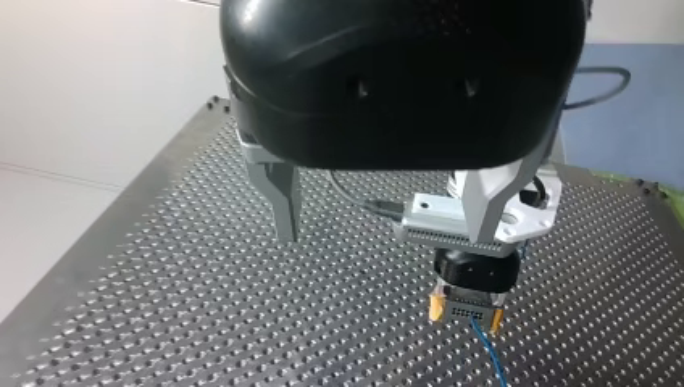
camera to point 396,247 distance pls 63.7 cm
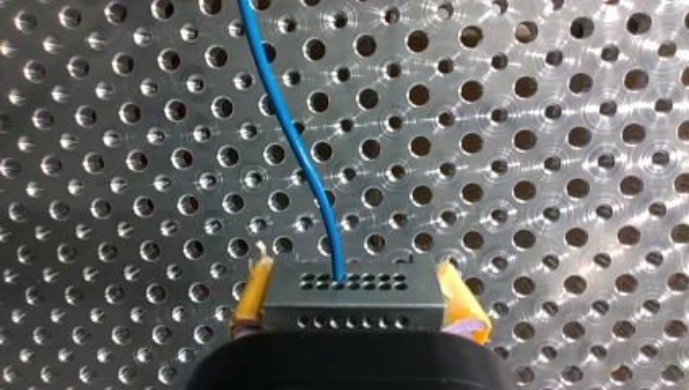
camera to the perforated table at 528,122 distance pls 19.1 cm
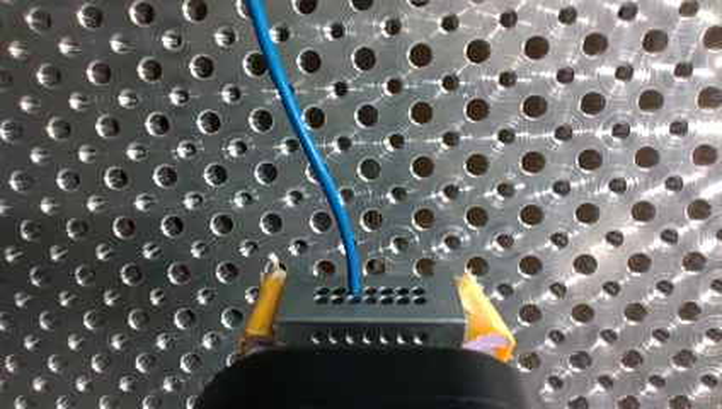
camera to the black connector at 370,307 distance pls 11.4 cm
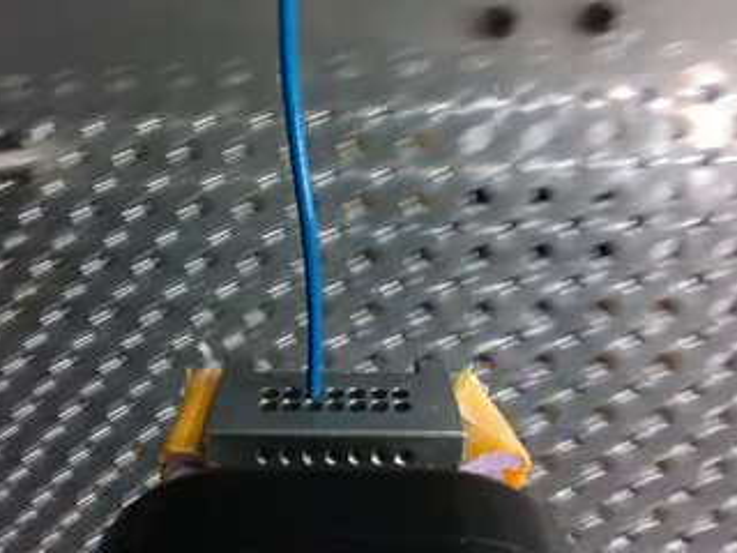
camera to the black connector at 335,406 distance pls 11.5 cm
